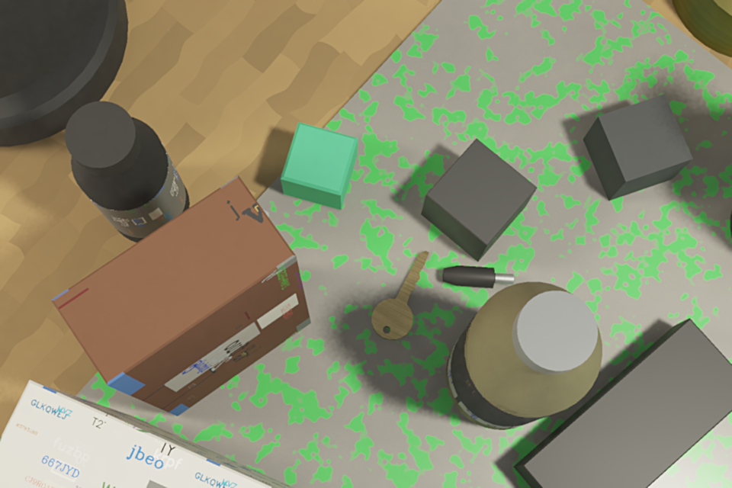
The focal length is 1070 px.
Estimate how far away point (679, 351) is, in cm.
52.5
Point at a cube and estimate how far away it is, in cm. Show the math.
Pixel: (637, 147)
Opposite edges: (593, 165), (679, 129)
Apparent span = sqrt((679 - 593)^2 + (165 - 129)^2) = 93 px
Physical span ≈ 4.9 cm
Distance from the camera = focal length * physical span / apparent span = 1070 * 4.9 / 93 = 56.4 cm
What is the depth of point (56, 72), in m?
0.548
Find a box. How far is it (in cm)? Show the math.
Pixel: (190, 302)
Opposite edges: (97, 369), (286, 243)
Apparent span = sqrt((286 - 97)^2 + (369 - 243)^2) = 227 px
Physical span ≈ 8.2 cm
Distance from the camera = focal length * physical span / apparent span = 1070 * 8.2 / 227 = 38.7 cm
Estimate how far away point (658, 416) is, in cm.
51.8
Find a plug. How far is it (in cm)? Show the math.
Pixel: (475, 277)
Opposite edges: (443, 274), (515, 279)
Apparent span = sqrt((515 - 443)^2 + (279 - 274)^2) = 72 px
Physical span ≈ 3.7 cm
Distance from the camera = focal length * physical span / apparent span = 1070 * 3.7 / 72 = 55.0 cm
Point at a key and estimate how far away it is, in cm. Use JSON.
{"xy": [398, 306], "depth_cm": 55.3}
